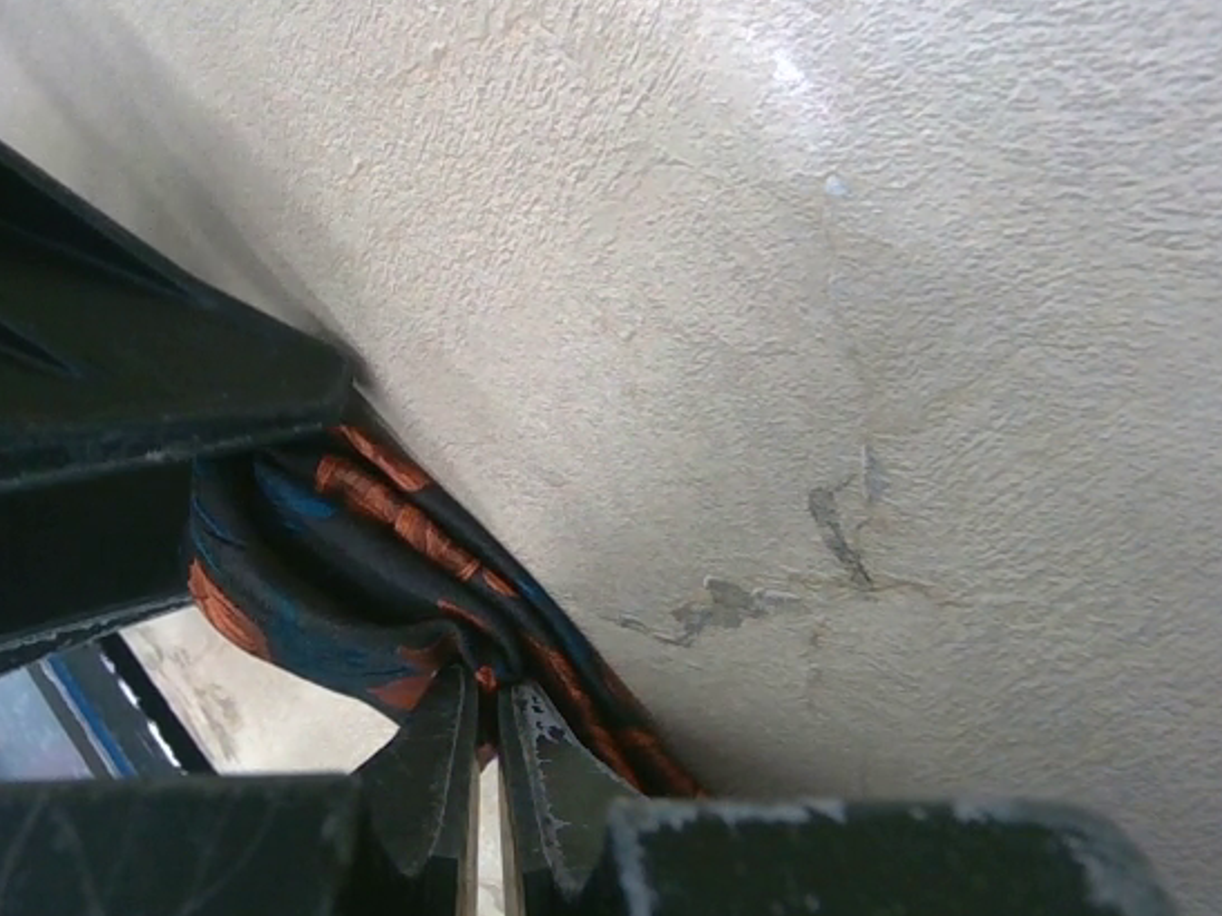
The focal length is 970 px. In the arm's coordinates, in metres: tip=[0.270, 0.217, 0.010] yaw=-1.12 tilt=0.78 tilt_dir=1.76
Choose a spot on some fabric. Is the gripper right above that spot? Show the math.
Fabric: pixel (356, 581)
Going straight down, the gripper lands at: (531, 649)
Offset right in the image ≈ -0.027 m
Offset up in the image ≈ 0.006 m
Image right, in the arm's axes = (cos(yaw), sin(yaw)) = (cos(-1.12), sin(-1.12)) = (0.436, -0.900)
Image up, in the arm's axes = (-sin(yaw), cos(yaw)) = (0.900, 0.436)
Move = offset right * image right + offset up * image up = -0.027 * (0.436, -0.900) + 0.006 * (0.900, 0.436) = (-0.006, 0.027) m
Target = tip + move = (0.270, 0.217) + (-0.006, 0.027) = (0.264, 0.244) m
Distance to move = sqrt((-0.006)^2 + 0.027^2) = 0.028 m
Lined up (within 0.02 m)? 0.028 >= 0.02, so no
